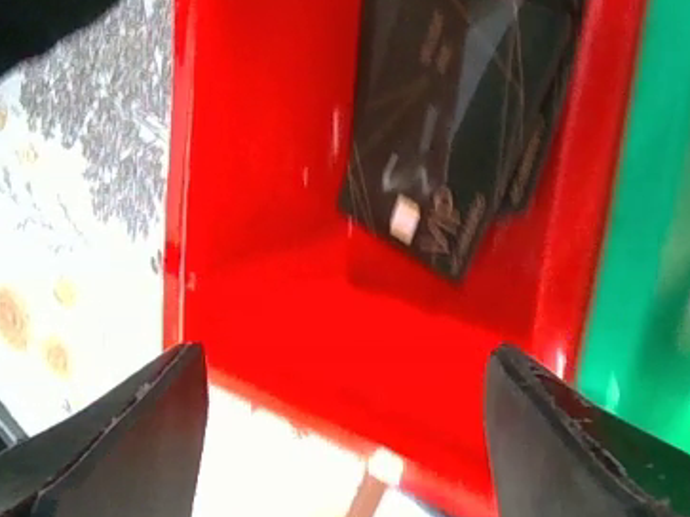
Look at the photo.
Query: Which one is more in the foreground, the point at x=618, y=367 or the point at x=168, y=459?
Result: point at x=168, y=459
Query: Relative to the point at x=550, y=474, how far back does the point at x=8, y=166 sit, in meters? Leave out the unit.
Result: 0.31
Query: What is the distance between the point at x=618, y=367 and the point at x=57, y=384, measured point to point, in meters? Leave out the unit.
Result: 0.33
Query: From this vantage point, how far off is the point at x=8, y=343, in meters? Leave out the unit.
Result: 0.44
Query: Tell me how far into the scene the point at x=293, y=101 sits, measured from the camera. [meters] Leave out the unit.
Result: 0.25
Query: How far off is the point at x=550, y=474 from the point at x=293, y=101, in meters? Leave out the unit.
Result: 0.17
